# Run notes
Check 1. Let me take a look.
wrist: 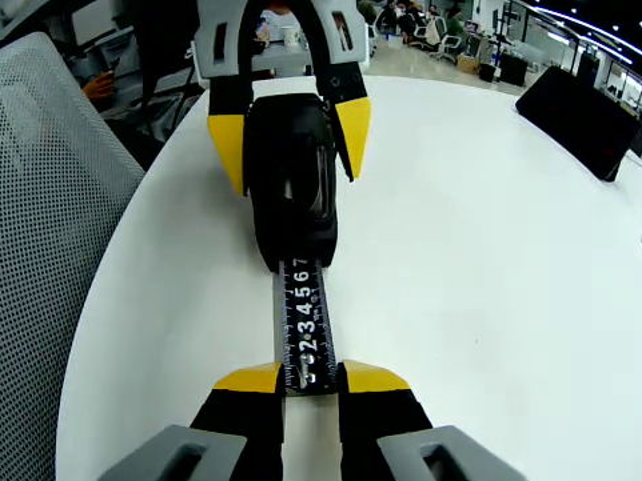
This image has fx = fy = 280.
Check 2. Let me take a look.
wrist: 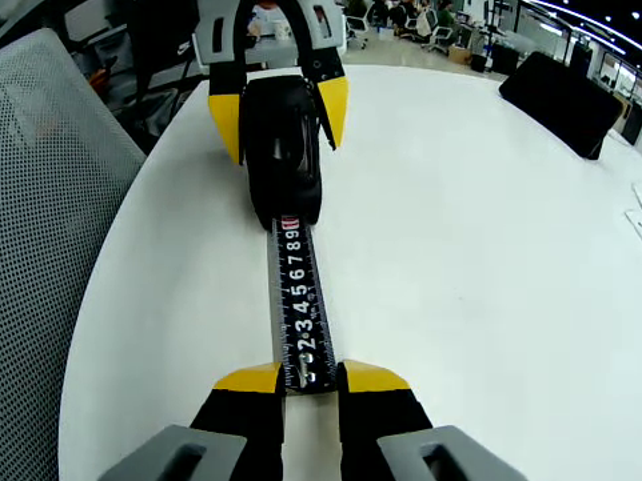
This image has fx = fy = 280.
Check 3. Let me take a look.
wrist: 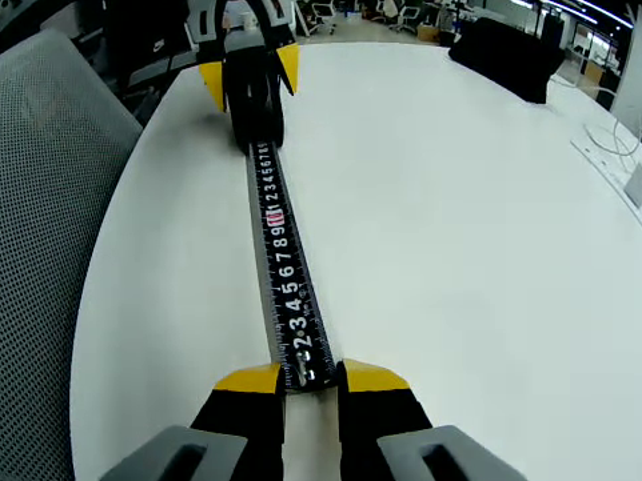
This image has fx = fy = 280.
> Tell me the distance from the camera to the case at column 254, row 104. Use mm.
about 201 mm
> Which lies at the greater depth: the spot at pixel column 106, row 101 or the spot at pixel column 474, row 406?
the spot at pixel column 106, row 101
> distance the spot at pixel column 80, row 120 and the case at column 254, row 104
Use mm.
about 208 mm
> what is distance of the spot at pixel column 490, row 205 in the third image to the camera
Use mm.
about 195 mm
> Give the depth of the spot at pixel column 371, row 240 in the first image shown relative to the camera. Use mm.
about 183 mm
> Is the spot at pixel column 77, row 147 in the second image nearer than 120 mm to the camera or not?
no
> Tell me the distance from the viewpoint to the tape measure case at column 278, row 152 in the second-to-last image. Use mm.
about 144 mm
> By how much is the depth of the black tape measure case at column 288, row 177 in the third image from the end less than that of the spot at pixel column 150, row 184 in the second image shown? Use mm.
99 mm
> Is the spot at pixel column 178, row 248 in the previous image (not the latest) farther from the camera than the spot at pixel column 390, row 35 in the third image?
no
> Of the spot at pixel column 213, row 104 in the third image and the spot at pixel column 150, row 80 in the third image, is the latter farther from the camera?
yes
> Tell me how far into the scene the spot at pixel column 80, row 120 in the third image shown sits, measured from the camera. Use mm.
about 203 mm
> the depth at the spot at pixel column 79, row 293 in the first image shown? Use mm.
about 163 mm
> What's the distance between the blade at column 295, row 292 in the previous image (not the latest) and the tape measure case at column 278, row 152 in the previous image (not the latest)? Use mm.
about 74 mm
